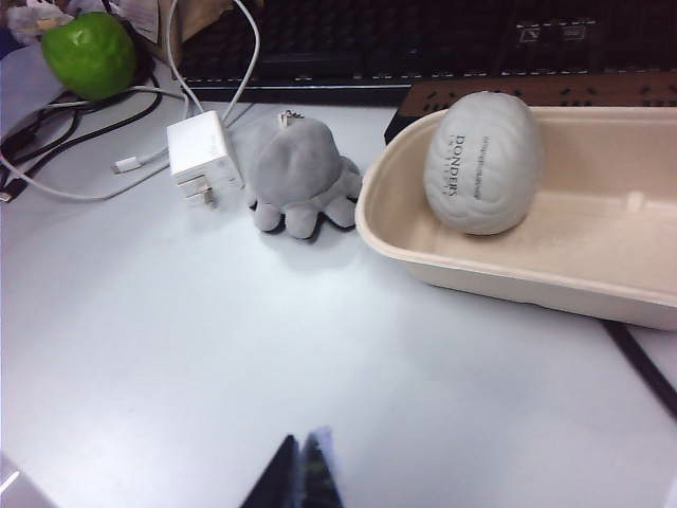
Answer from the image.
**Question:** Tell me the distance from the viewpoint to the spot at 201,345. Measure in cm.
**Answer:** 27.5

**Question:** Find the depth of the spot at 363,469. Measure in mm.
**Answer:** 212

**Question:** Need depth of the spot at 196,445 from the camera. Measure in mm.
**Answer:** 236

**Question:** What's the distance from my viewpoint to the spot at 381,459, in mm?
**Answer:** 213

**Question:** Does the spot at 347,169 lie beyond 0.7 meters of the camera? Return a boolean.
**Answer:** False

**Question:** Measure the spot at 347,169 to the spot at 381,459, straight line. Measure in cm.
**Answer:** 16.9

